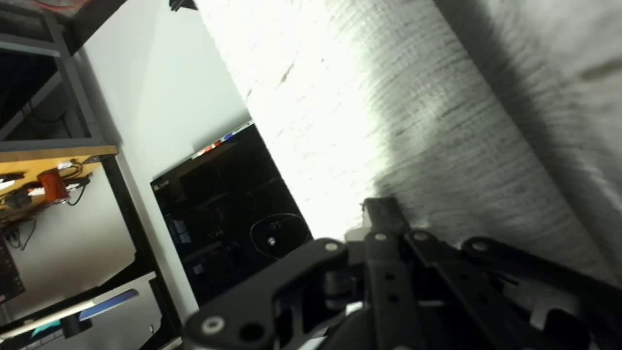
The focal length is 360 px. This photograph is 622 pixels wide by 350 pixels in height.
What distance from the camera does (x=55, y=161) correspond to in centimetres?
163.4

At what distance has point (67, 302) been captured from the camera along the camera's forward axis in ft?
5.246

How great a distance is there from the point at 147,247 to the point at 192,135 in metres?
0.651

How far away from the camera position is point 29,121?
6.750ft

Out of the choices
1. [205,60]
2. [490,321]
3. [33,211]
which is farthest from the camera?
[33,211]

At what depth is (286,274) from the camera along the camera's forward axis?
0.351 ft

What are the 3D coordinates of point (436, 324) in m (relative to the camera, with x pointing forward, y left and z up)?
(0.089, -0.031, -0.037)

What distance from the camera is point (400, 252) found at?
122mm

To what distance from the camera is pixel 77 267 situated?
2.113m

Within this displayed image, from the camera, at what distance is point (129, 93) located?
5.914 feet

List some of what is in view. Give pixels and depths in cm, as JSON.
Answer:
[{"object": "white panel", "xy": [175, 97], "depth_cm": 166.7}]

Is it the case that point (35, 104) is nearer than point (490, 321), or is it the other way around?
point (490, 321)

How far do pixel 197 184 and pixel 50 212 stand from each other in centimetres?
116.9

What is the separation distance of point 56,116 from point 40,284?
113.4 centimetres

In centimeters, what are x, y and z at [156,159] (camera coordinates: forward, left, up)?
(178.8, 78.5, 8.0)

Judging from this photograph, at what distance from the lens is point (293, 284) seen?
0.105 meters

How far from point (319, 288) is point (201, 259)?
1727 millimetres

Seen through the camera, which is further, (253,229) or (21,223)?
(21,223)
